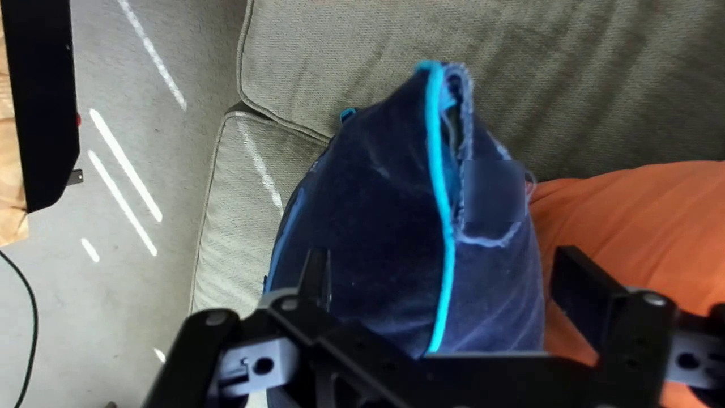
The range from the camera to the orange cushion at 640,220 is 27.1 centimetres.
The camera is separated from the black pillow at 374,227 by 15.8 centimetres.
The distance from the camera to pixel 149,280 exceeds that to pixel 468,369 by 125.7 centimetres.
